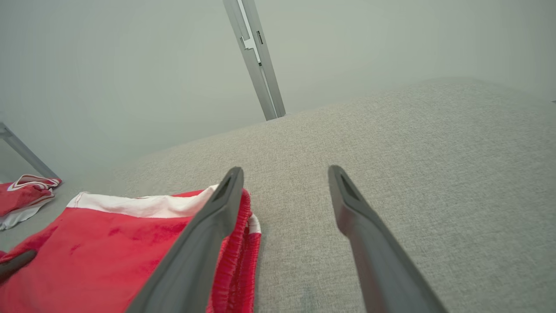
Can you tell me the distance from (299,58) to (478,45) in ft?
1.678

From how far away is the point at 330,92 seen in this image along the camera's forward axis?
2.259ft

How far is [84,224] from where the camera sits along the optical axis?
281mm

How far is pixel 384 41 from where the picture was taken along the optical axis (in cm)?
59.5

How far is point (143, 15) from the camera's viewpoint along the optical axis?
0.563 metres

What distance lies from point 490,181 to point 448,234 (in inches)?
2.87

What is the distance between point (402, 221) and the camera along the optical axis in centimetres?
17.9

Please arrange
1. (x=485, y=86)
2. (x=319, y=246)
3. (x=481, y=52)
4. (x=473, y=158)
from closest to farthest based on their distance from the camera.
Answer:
1. (x=319, y=246)
2. (x=473, y=158)
3. (x=485, y=86)
4. (x=481, y=52)

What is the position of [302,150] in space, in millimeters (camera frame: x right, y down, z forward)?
(35, -8, 298)

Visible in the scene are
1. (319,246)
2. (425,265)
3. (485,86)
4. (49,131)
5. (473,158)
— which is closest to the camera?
(425,265)

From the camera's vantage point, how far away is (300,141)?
32.0 cm

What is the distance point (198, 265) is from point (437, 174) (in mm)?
231

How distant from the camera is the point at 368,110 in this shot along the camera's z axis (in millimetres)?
348

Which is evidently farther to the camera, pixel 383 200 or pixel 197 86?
pixel 197 86

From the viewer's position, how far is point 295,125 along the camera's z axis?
0.374 m

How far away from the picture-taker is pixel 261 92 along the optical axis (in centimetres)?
69.2

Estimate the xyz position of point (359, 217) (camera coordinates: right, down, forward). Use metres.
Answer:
(0.030, 0.022, 0.078)

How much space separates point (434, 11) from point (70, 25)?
1.006 meters

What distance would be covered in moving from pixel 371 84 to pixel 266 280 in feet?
2.181

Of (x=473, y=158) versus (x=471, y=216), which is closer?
(x=471, y=216)

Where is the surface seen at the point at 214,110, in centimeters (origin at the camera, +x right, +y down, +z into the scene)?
(-21.2, -15.4, 72.1)

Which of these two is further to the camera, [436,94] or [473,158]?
[436,94]

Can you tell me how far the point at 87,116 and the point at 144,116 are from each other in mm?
211
